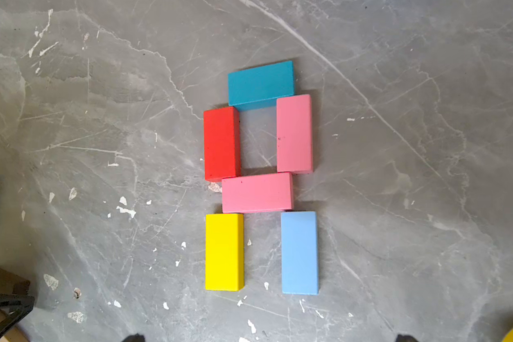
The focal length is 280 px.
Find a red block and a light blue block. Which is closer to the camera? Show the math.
Red block: pixel (220, 118), depth ≈ 24.9 cm
Light blue block: pixel (300, 226), depth ≈ 22.3 cm
Comparison: 22.3 < 24.9
Closer: light blue block
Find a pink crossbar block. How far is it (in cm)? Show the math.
Position in the image: (261, 192)
Edge pixels: (222, 195), (292, 191)
Size in the image = √((292 − 222)² + (195 − 191)²) = 70 px
Physical size ≈ 6.1 cm
Depth = focal length × physical size ÷ size in the image = 280 × 6.1 ÷ 70 = 24.4 cm
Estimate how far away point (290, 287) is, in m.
0.22
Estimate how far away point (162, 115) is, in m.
0.28
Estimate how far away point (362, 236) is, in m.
0.22
